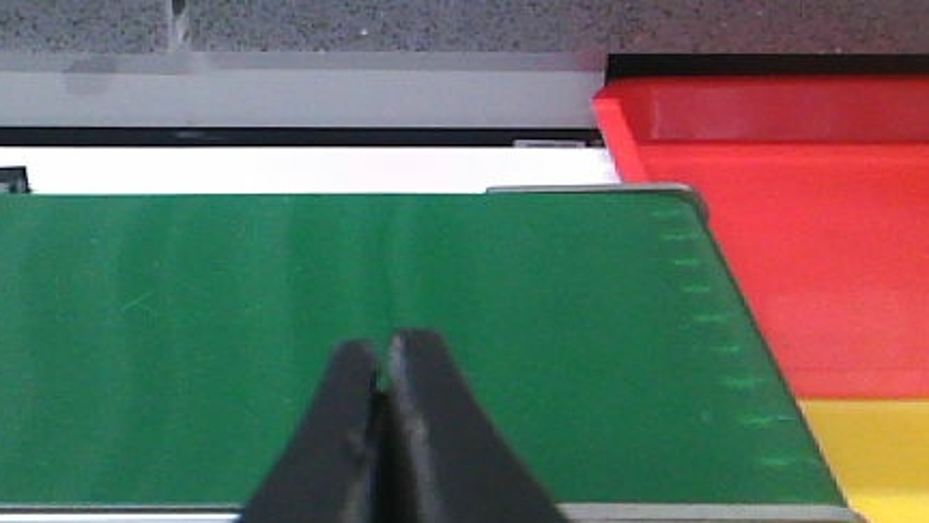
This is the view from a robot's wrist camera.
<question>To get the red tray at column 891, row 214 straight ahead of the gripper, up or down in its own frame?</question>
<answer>Down</answer>
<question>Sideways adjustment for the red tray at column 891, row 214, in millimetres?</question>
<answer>Right 234 mm</answer>
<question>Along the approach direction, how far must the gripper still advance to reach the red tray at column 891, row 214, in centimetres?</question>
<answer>35.5 cm</answer>
